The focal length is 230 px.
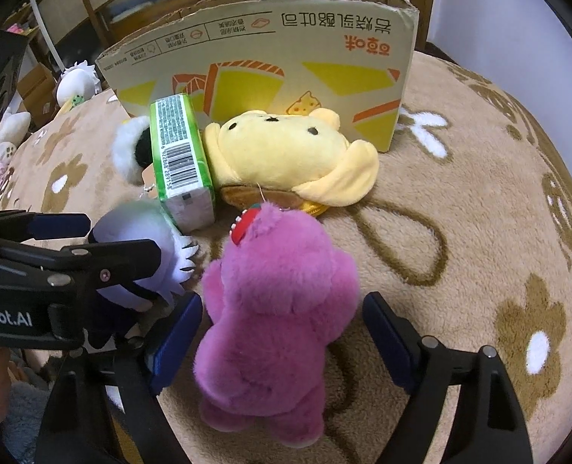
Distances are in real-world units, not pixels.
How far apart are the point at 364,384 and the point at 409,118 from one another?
20.8 cm

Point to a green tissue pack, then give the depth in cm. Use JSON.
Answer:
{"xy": [182, 162], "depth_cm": 10.3}

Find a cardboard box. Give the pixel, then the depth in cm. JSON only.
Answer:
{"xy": [268, 56], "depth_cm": 10.8}

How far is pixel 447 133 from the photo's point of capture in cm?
15.8

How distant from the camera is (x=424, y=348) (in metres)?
0.07

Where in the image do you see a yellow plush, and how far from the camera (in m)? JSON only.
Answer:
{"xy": [291, 155], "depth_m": 0.114}

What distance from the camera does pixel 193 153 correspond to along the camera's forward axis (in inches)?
4.16

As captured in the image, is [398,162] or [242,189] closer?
[242,189]

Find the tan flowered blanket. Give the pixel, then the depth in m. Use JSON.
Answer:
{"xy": [473, 215], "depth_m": 0.124}

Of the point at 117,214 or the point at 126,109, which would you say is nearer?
the point at 117,214

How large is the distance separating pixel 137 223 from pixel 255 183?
6.9 cm

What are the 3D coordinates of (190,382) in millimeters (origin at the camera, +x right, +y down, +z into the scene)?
(-54, 85, 104)

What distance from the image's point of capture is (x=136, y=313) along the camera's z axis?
118mm

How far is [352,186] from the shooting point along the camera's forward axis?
0.12 metres

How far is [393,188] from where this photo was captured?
5.53 inches

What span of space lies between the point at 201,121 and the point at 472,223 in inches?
8.72

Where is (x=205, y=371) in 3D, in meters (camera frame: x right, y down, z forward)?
(-0.031, 0.054, 0.074)

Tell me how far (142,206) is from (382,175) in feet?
0.51

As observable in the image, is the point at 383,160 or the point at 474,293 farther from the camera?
the point at 383,160

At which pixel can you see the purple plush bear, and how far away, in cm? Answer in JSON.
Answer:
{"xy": [275, 313], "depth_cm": 8.2}

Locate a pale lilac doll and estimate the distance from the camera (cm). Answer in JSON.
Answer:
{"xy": [131, 225], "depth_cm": 10.8}

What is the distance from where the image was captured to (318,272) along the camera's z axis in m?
0.09

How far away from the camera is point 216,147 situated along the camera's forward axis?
0.409 feet
